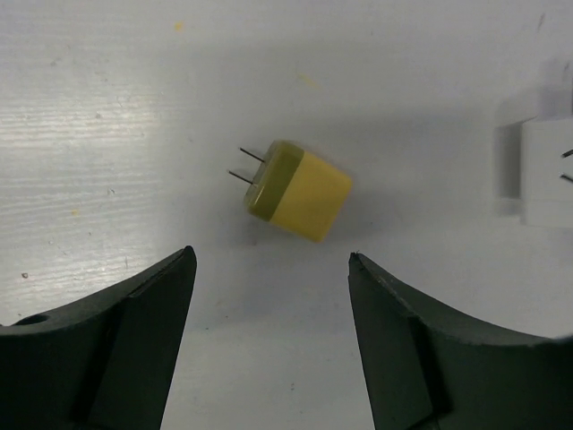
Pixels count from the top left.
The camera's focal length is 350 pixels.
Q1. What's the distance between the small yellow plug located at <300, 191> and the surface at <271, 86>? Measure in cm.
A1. My estimate is 6.1 cm.

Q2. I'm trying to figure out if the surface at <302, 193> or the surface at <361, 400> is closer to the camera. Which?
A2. The surface at <302, 193> is nearer the lens.

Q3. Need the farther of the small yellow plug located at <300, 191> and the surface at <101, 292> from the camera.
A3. I'd go with the small yellow plug located at <300, 191>.

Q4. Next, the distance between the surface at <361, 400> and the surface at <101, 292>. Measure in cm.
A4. I'd say 21.1 cm.

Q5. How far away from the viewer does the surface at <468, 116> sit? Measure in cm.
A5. The surface at <468, 116> sits about 21.8 cm away.

